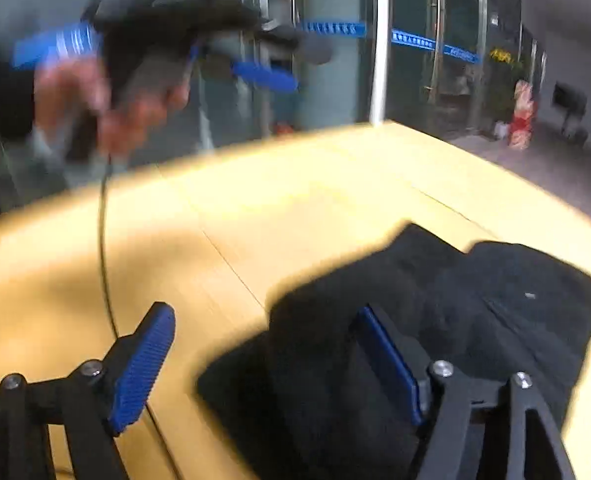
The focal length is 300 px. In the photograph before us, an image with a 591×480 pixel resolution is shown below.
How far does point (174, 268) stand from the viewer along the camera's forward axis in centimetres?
42.6

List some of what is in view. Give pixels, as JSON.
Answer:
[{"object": "fleece", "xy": [499, 308]}]

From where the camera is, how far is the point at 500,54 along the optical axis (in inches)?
133.56

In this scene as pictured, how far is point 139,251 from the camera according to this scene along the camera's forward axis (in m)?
0.449

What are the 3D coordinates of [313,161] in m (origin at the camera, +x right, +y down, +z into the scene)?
(0.049, -0.199, 0.747)

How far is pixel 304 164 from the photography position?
0.728 meters

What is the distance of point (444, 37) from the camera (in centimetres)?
264.1

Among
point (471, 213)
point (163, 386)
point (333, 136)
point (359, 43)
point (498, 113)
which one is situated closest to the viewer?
point (163, 386)

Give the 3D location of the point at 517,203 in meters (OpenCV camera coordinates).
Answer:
(0.587, -0.083, 0.631)

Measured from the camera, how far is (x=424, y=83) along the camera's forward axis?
2903 mm

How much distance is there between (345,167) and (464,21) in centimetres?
385.7

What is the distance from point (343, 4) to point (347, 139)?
6.568ft

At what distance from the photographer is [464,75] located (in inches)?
129.98

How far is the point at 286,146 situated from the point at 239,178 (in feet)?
0.761

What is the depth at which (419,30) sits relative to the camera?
2398 millimetres

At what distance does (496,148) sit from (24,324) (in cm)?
500.9

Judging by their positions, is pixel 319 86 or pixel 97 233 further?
pixel 319 86

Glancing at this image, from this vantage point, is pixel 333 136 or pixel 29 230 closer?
pixel 29 230
